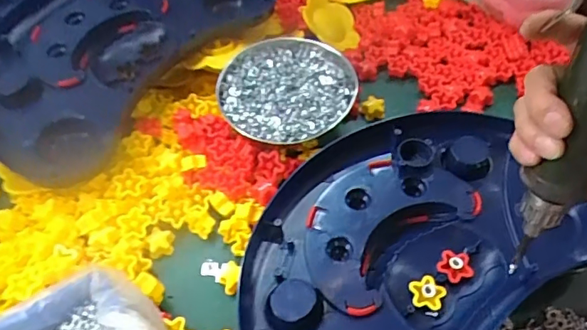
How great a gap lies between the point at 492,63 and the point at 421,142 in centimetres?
18.6

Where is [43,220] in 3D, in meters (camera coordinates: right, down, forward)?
(-0.202, 0.045, 0.409)

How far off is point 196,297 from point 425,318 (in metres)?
0.180

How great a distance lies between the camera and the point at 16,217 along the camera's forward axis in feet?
1.381

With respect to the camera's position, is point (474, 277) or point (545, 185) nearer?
point (545, 185)

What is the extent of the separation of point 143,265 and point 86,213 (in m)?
0.069

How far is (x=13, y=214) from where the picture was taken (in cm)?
41.9

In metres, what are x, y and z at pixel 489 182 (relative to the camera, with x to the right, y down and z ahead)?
(0.168, 0.015, 0.433)

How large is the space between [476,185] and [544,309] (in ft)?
0.361

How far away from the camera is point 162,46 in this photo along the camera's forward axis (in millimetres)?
511

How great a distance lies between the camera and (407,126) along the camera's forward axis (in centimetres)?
45.1

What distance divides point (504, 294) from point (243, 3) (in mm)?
381

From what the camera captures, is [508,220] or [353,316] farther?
[508,220]

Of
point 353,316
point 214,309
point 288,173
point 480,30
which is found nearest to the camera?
point 353,316

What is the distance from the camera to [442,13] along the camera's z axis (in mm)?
637

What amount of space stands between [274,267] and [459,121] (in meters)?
0.208

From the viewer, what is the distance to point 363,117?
1.710ft

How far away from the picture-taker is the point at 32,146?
0.441m

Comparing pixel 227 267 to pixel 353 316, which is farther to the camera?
pixel 227 267

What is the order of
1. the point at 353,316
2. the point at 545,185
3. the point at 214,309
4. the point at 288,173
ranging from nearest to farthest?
the point at 545,185 → the point at 353,316 → the point at 214,309 → the point at 288,173

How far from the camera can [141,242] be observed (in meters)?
0.413

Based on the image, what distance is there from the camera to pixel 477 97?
0.532 m

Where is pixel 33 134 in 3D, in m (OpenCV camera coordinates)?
(-0.228, -0.027, 0.444)
